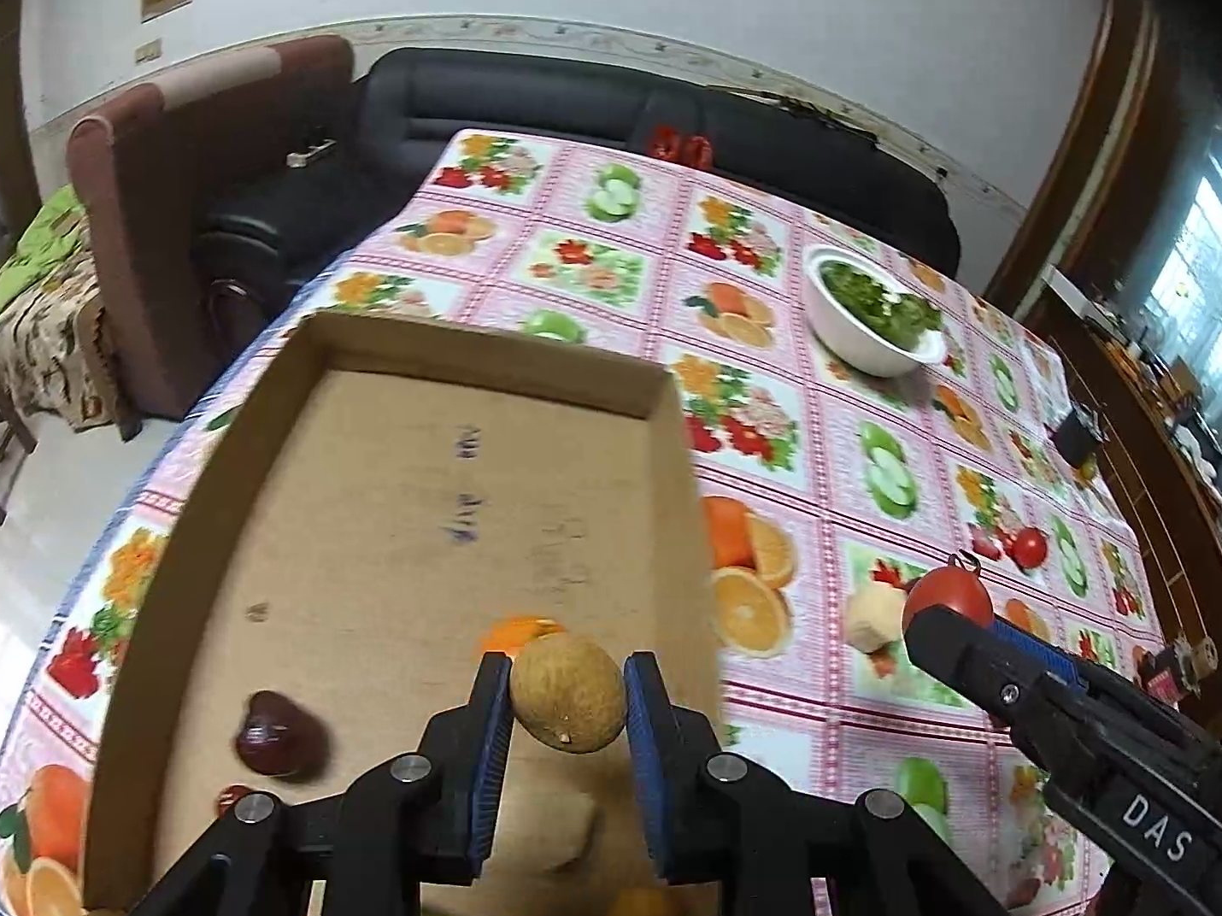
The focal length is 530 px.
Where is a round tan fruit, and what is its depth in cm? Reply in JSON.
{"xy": [566, 687], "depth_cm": 11.0}
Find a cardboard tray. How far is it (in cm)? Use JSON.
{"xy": [405, 486], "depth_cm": 23.5}
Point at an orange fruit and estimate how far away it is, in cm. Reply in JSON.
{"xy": [728, 532], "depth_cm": 26.2}
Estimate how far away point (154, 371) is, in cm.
100.3
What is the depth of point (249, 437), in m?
0.210
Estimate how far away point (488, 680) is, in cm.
11.0
